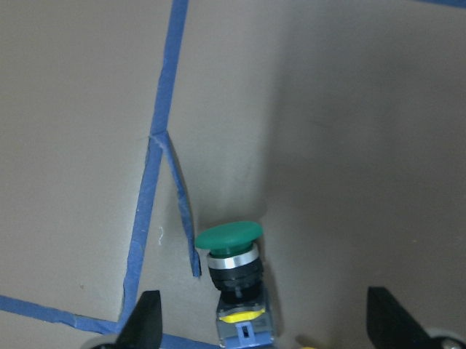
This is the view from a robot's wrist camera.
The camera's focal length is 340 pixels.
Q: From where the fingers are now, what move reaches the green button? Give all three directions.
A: 15 millimeters left / 23 millimeters up / 17 millimeters forward
